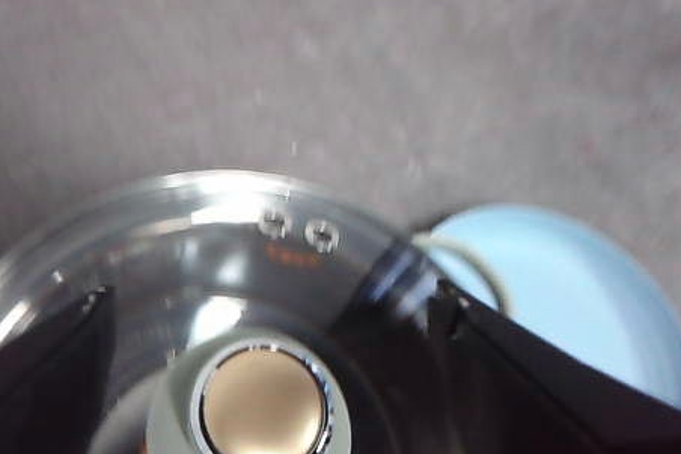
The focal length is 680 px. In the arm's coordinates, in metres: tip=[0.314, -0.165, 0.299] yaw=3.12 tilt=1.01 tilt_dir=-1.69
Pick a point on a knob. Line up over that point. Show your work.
Knob: pixel (264, 412)
Going straight down, the gripper lands at: (230, 439)
Gap right in the picture: about 0.010 m
Gap up in the picture: about 0.008 m
Picture right, in the arm's axes = (cos(yaw), sin(yaw)) = (cos(3.12), sin(3.12)) = (-1.000, 0.022)
Picture up, in the arm's axes = (-sin(yaw), cos(yaw)) = (-0.022, -1.000)
Move = gap right * picture right + gap up * picture up = 0.010 * (-1.000, 0.022) + 0.008 * (-0.022, -1.000) = (-0.010, -0.008) m
Target = tip + move = (0.314, -0.165) + (-0.010, -0.008) = (0.304, -0.173) m
Distance to move = sqrt((-0.010)^2 + (-0.008)^2) = 0.013 m
Lined up already (within 0.02 m)? 0.013 < 0.02, so yes
